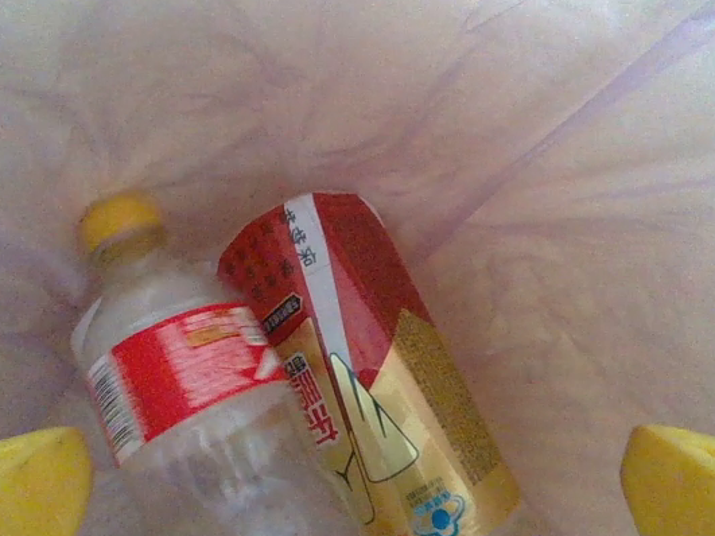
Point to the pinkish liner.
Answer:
(551, 138)

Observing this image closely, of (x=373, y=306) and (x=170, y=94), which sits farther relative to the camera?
(x=373, y=306)

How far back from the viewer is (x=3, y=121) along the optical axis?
122mm

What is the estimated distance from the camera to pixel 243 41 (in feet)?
0.435

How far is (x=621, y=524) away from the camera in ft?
0.609

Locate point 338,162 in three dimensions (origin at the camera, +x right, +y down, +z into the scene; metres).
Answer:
(-0.007, -0.038, 0.190)

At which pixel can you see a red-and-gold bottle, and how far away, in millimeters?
(368,376), 178 millimeters

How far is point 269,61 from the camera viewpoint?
0.142 m

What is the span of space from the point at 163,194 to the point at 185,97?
1.86 inches

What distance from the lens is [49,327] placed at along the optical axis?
0.675 ft

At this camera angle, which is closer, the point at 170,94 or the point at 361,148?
the point at 170,94

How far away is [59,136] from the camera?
137 mm

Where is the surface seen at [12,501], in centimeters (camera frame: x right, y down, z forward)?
(-4.8, 3.3, 7.3)

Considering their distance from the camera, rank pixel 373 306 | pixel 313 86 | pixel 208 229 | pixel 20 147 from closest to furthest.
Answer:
pixel 20 147
pixel 313 86
pixel 373 306
pixel 208 229

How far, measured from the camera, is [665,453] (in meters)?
0.082

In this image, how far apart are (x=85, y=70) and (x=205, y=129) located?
0.043m

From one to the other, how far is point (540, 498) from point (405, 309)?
0.098 meters

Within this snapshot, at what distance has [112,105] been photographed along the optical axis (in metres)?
0.138

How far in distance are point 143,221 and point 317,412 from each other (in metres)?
0.086
